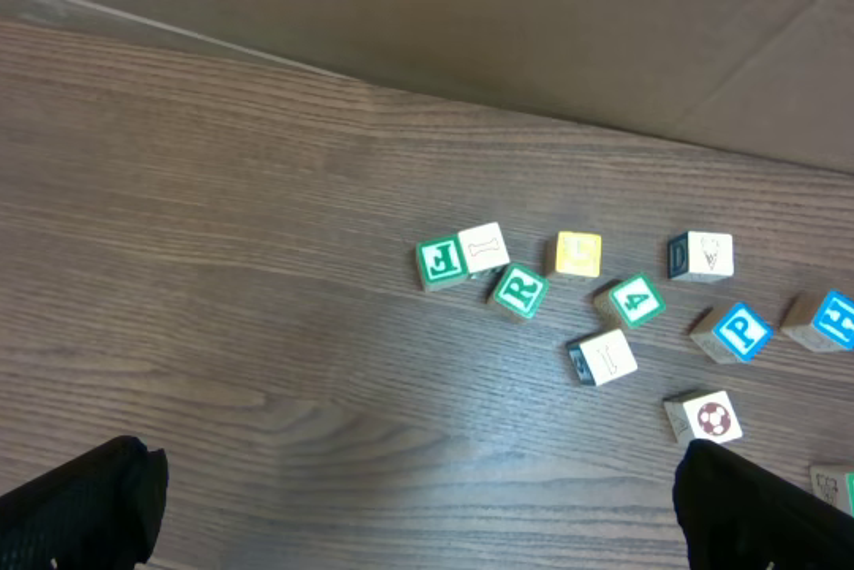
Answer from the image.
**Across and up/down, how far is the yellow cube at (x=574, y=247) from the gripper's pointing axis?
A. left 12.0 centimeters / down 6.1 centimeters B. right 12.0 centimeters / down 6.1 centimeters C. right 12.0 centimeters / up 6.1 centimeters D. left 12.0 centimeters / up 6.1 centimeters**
B

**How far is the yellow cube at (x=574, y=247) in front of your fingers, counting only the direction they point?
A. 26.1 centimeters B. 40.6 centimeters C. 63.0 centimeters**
A

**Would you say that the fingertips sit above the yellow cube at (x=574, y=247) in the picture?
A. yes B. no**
B

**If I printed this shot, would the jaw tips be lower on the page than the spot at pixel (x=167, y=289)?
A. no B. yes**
B

